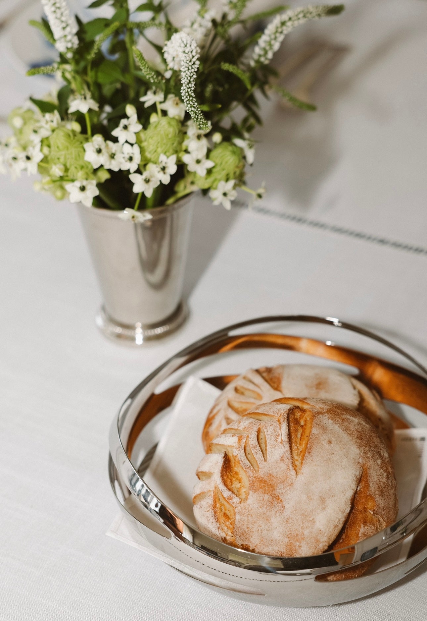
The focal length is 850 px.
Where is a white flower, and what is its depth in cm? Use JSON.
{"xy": [188, 68], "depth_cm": 55.8}
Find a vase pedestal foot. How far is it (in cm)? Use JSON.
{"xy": [138, 328], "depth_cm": 75.0}
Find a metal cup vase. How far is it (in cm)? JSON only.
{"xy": [139, 269], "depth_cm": 71.4}
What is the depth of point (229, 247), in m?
0.856
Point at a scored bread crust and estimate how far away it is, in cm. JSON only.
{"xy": [295, 480], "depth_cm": 50.9}
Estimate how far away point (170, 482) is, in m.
0.599
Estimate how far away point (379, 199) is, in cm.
91.2
